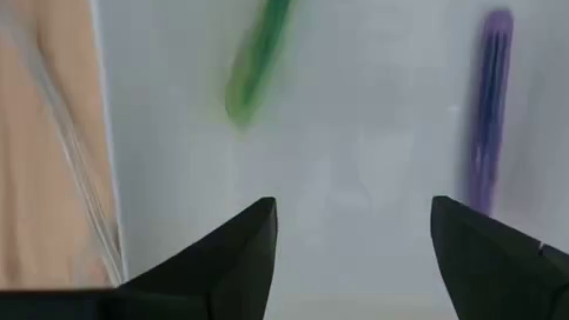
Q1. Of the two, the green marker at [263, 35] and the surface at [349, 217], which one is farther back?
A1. surface at [349, 217]

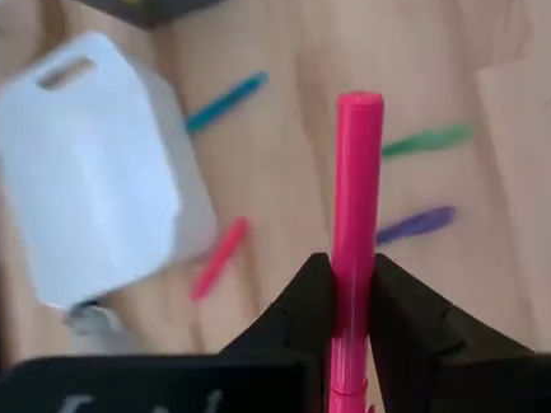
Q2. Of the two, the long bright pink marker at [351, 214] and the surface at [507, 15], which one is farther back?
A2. surface at [507, 15]

